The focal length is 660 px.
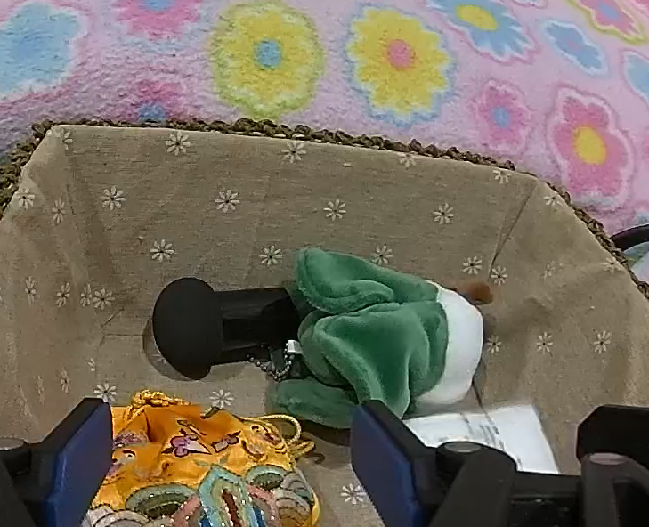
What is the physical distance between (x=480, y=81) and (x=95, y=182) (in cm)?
18.5

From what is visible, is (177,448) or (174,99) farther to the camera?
(174,99)

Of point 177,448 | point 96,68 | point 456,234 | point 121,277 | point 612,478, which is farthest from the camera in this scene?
point 456,234

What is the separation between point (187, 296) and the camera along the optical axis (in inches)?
10.13

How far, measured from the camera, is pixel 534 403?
0.869ft

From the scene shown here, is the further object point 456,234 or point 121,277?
point 456,234

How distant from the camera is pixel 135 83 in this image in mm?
248

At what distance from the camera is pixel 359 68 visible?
285 mm

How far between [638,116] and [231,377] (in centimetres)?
26.5

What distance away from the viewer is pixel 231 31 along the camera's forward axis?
0.267 meters

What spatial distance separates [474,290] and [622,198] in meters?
0.092

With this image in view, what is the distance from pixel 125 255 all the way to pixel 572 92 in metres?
0.243

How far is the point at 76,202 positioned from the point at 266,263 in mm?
83

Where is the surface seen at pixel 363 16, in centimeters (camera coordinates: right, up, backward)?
(2.1, 11.7, -30.0)

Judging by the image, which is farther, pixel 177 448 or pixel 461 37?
pixel 461 37

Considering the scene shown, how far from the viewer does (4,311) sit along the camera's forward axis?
0.162 metres

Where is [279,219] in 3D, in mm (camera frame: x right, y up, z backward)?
(-18, 18, -271)

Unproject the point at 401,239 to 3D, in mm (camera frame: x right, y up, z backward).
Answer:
(34, 10, -290)

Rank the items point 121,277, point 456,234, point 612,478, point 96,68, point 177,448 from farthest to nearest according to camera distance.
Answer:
point 456,234 > point 121,277 > point 96,68 > point 177,448 > point 612,478

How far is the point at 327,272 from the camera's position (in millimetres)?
251

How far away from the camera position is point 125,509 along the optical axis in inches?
7.65

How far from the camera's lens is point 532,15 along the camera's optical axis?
37.6 cm

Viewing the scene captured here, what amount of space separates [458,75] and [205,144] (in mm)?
129
